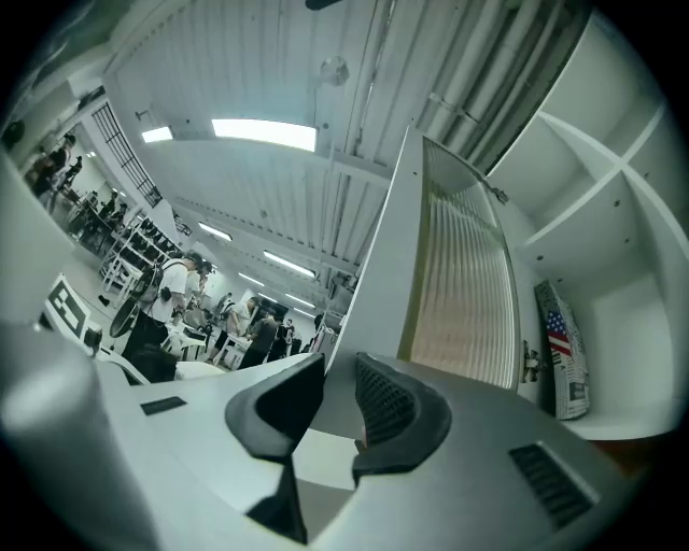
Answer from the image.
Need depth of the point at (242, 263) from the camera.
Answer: Somewhere near 4.19 metres.
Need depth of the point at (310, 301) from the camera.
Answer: Somewhere near 4.48 metres.
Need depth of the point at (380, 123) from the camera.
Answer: Somewhere near 1.06 metres.
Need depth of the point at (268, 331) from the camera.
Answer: Somewhere near 2.54 metres.
